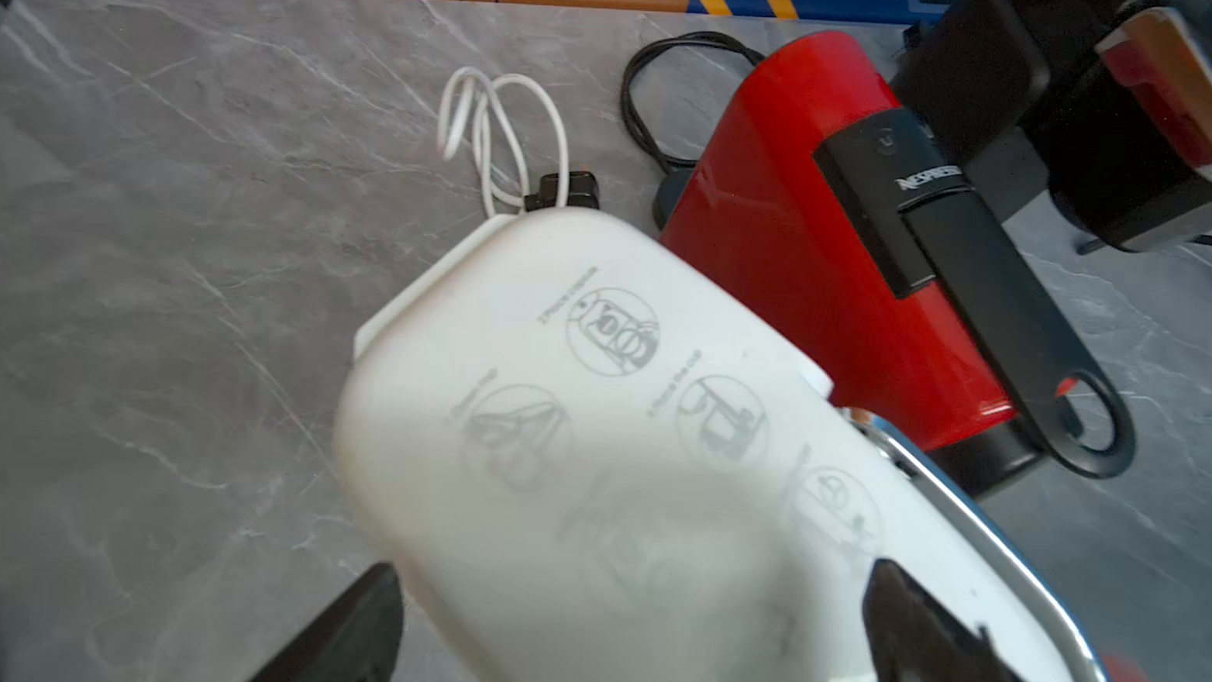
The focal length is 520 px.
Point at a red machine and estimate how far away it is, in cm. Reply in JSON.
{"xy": [826, 216], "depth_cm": 23.5}
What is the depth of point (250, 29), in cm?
44.7
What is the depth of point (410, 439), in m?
0.112
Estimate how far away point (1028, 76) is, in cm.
29.1
